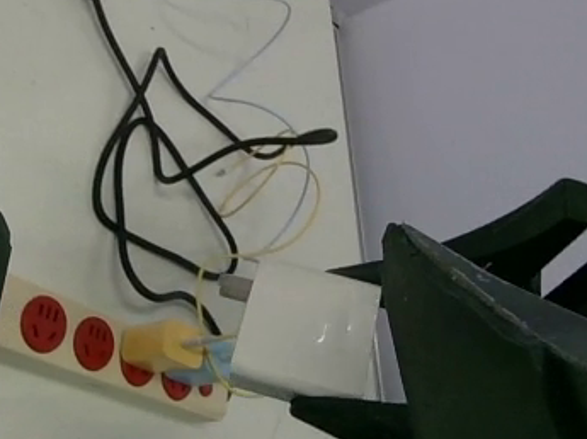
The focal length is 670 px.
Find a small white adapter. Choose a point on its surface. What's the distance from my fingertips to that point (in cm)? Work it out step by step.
Where the fingertips would meet: at (194, 235), depth ≈ 14.9 cm
Small white adapter: at (303, 342), depth ≈ 27.9 cm
Ahead = object depth - fingertip depth = 27.9 - 14.9 = 13.0 cm
Right of the fingertips ≈ 4.1 cm
Down from the fingertips ≈ 6.1 cm
Total distance = √(ahead² + right² + down²) = √(13.0² + 4.1² + 6.1²) = 14.9 cm
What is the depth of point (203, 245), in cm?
64.0
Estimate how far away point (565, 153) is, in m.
0.862
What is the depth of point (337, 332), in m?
0.282
